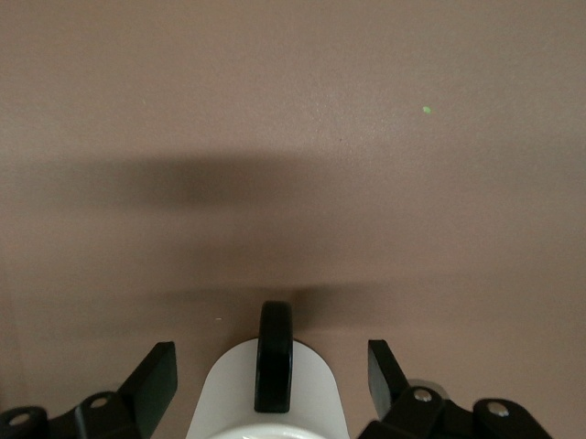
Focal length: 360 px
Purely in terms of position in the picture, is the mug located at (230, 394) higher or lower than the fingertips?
lower

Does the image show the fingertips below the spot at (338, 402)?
no

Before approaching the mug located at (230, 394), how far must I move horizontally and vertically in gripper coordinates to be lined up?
left: 2.3 centimeters, then down: 3.2 centimeters

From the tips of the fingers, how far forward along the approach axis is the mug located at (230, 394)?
around 1.5 centimeters

